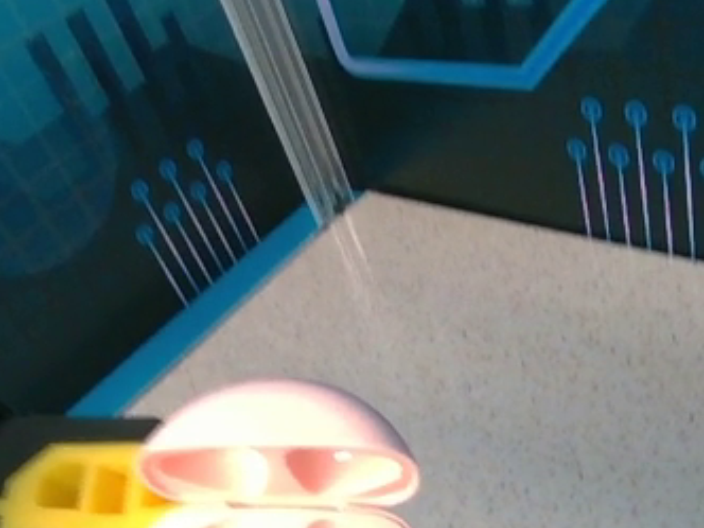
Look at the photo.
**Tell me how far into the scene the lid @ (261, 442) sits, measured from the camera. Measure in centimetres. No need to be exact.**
13

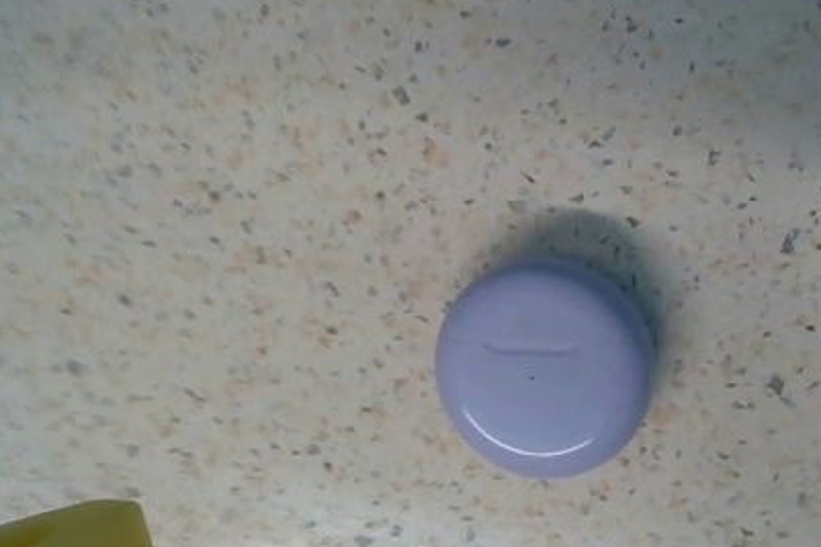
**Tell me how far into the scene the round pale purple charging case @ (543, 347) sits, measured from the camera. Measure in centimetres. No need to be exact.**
17

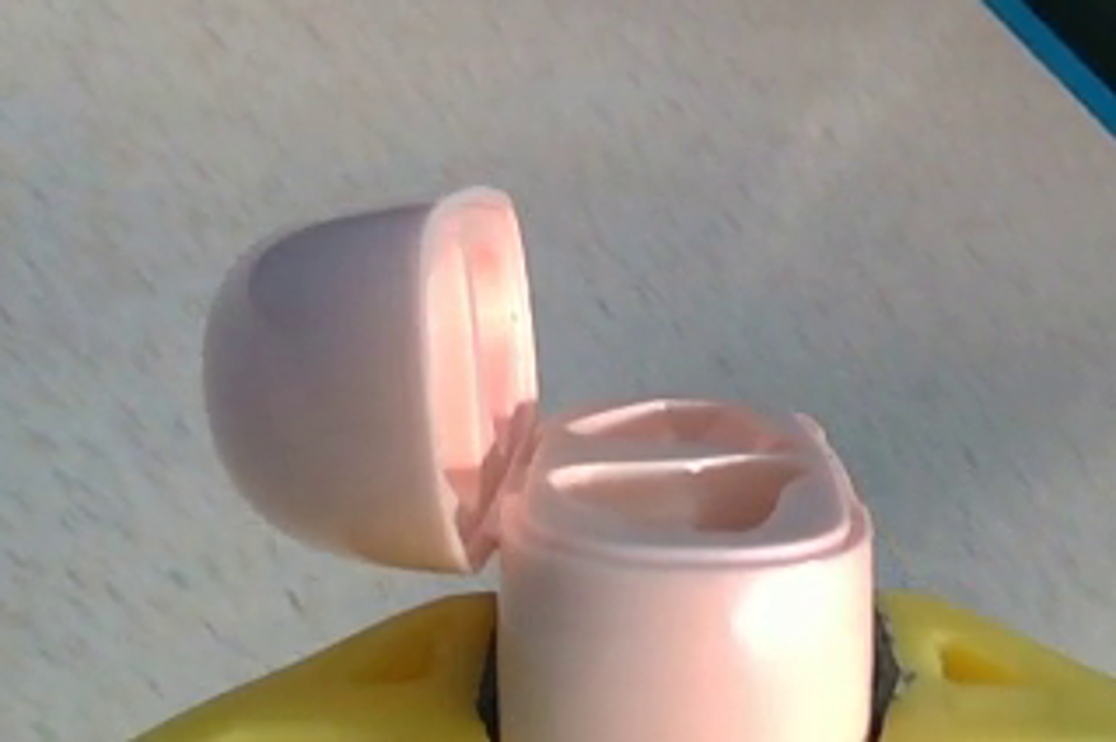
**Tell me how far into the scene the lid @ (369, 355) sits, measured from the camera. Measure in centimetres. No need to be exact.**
8

